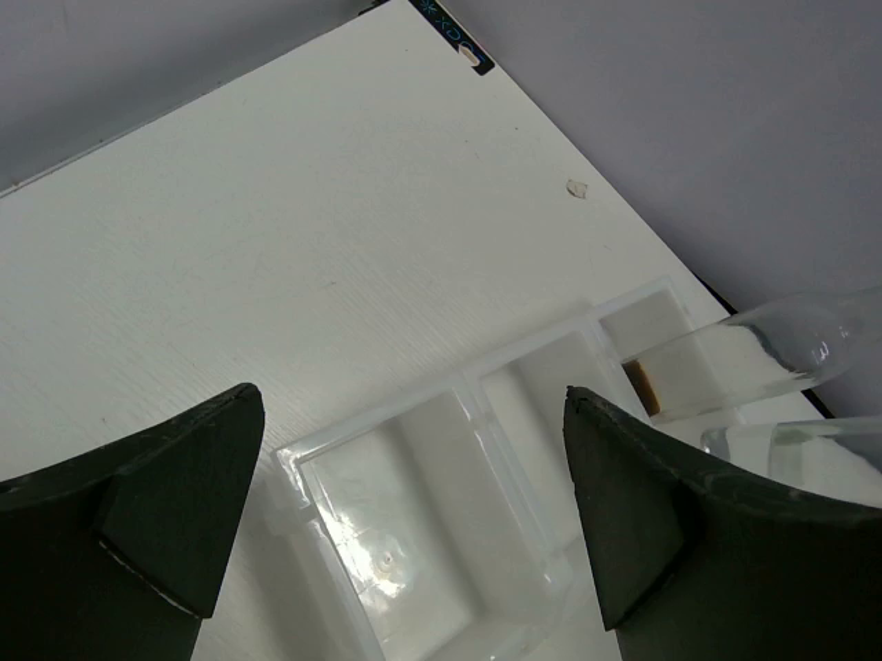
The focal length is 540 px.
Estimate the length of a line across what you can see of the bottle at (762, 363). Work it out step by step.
Actual size ≈ 5.8 cm
Edge pixels: (747, 312), (773, 396)
Size in pixels = √((773 − 747)² + (396 − 312)²) = 88 px
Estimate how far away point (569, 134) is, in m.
0.599
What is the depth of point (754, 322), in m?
0.339
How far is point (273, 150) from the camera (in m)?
0.412
